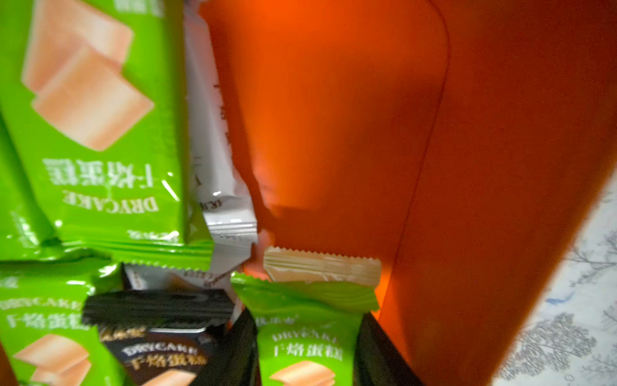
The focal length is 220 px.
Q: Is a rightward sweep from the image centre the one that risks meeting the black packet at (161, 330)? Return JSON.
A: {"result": "no"}
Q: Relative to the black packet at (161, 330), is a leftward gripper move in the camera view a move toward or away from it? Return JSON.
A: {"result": "toward"}
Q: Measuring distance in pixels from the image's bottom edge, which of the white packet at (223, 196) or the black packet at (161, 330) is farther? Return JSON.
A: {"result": "the white packet"}
